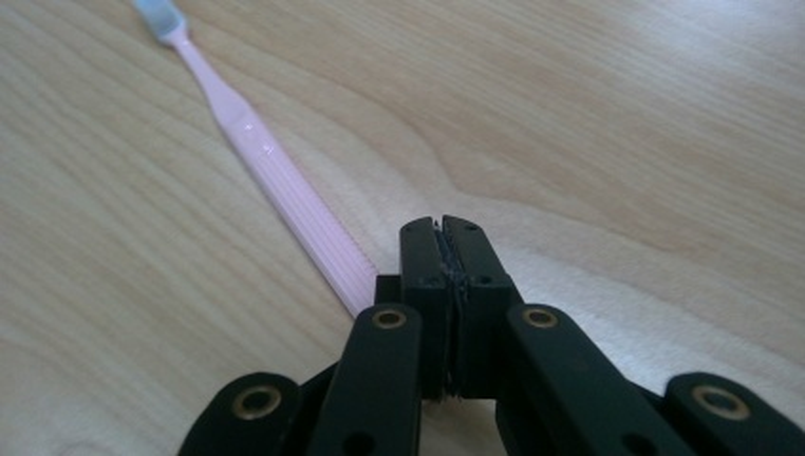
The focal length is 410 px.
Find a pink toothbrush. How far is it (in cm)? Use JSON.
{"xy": [274, 179], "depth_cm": 13.4}
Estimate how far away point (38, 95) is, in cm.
15.8
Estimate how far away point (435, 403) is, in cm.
10.4
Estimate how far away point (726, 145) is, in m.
0.124
